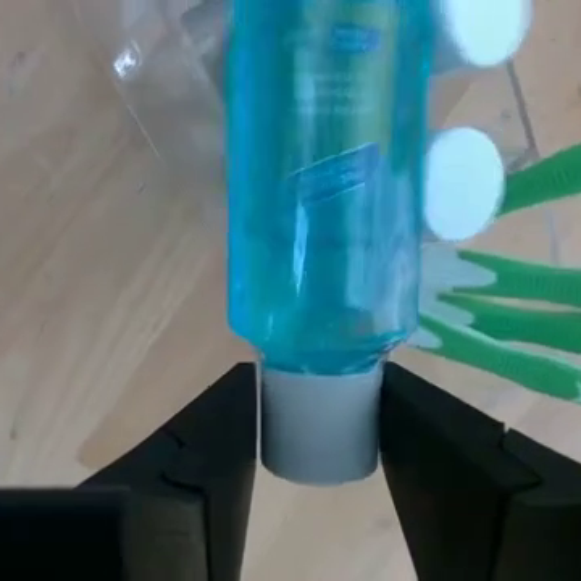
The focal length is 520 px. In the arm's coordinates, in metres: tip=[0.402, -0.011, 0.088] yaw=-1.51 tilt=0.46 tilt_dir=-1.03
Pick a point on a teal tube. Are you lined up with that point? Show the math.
Teal tube: at (321, 178)
Where the gripper would land: (312, 381)
Error right in the picture: about -0.007 m
Error up in the picture: about 0.040 m
Picture right, in the arm's axes = (cos(yaw), sin(yaw)) = (cos(-1.51), sin(-1.51)) = (0.061, -0.998)
Picture up, in the arm's axes = (-sin(yaw), cos(yaw)) = (0.998, 0.061)
Move = error right * picture right + error up * picture up = -0.007 * (0.061, -0.998) + 0.040 * (0.998, 0.061) = (0.039, 0.009) m
New position = tip + move = (0.402, -0.011) + (0.039, 0.009) = (0.441, -0.002) m
Length of the move = sqrt(0.039^2 + 0.009^2) = 0.040 m
Lined up (within 0.02 m)? 0.040 >= 0.02, so no
